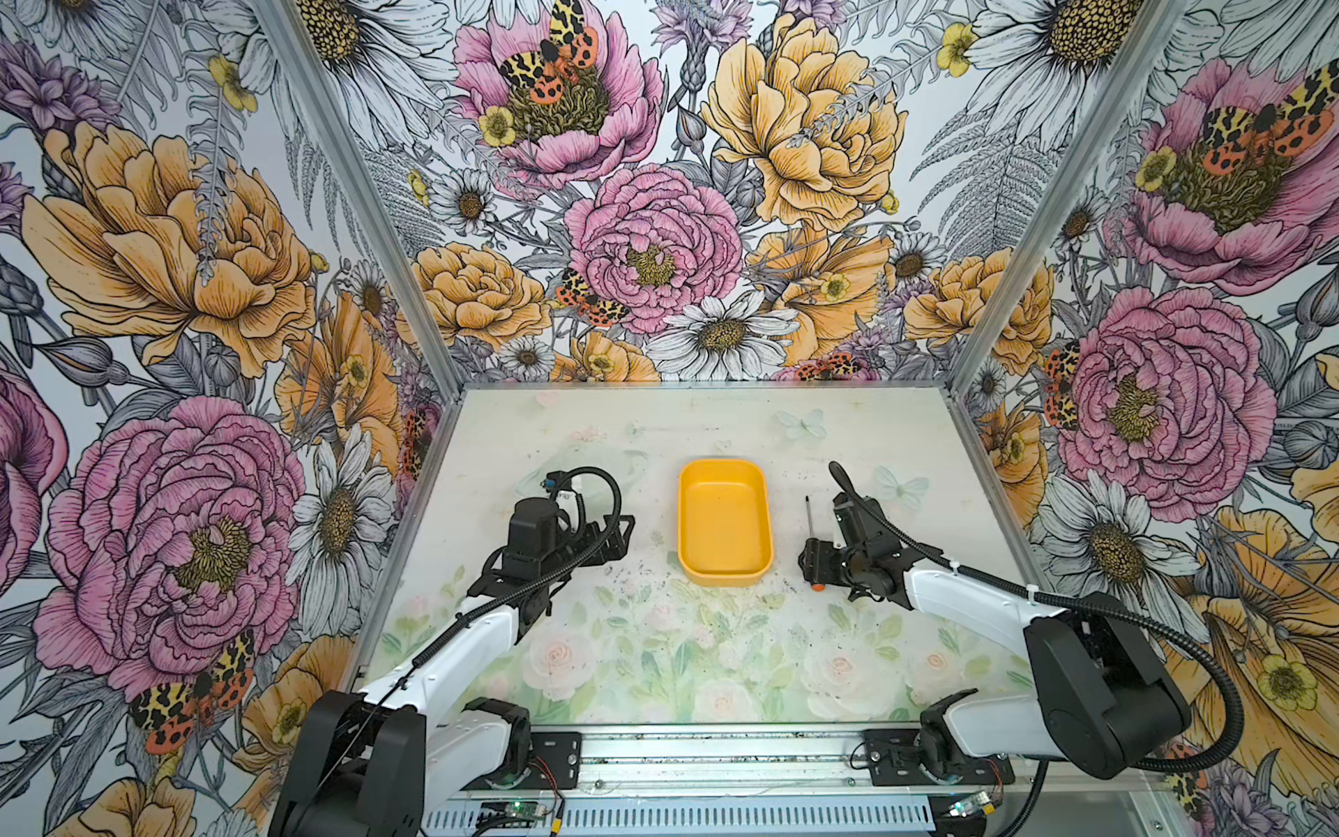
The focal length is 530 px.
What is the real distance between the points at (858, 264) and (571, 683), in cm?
91.5
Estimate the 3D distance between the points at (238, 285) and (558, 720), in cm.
73.0
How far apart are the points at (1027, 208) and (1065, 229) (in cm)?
7.5
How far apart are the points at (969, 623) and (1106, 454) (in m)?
0.494
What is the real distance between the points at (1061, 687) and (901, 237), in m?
0.809
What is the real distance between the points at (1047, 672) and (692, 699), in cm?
50.6
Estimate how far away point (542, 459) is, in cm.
110.7
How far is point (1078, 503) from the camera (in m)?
0.908
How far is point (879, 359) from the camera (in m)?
1.237
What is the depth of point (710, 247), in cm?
101.3
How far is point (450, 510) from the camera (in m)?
1.034
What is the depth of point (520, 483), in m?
1.071
